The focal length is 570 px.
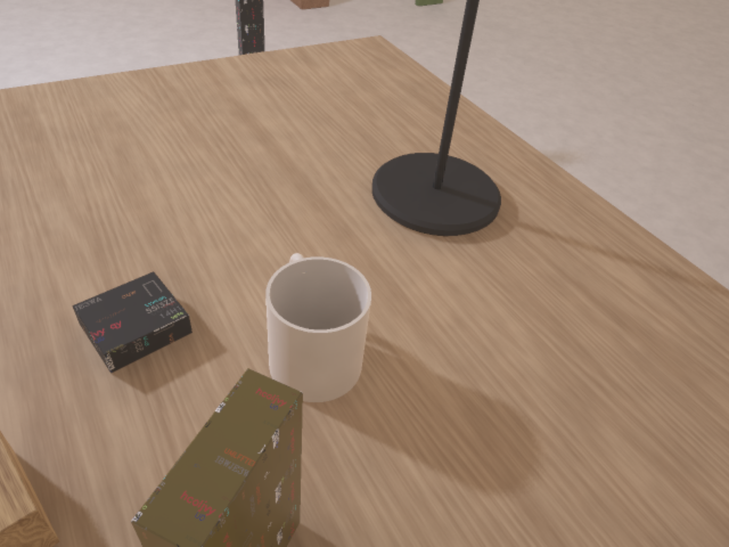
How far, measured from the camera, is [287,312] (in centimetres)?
52.6

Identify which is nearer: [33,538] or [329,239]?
[33,538]

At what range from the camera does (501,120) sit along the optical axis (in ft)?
7.717

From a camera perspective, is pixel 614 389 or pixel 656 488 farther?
pixel 614 389

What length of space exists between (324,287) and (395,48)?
28.37 inches

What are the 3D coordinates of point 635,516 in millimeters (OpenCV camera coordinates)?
(216, 194, 451)

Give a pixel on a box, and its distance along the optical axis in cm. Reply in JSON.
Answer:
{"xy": [132, 320], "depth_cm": 51.5}

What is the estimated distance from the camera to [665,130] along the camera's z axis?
7.930ft

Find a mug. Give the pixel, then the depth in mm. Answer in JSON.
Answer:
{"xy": [317, 307], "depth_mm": 538}

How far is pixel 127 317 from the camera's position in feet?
1.698

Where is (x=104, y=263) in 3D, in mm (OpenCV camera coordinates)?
(-276, -11, 602)

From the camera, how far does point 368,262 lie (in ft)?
2.097

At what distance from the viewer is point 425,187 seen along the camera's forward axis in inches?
28.52

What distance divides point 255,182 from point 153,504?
1.718 ft

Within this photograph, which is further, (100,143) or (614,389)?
(100,143)

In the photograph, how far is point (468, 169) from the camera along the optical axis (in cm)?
76.4

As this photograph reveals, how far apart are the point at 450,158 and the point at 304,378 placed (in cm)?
42.4

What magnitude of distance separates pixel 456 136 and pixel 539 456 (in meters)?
0.526

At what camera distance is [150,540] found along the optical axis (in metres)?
0.258
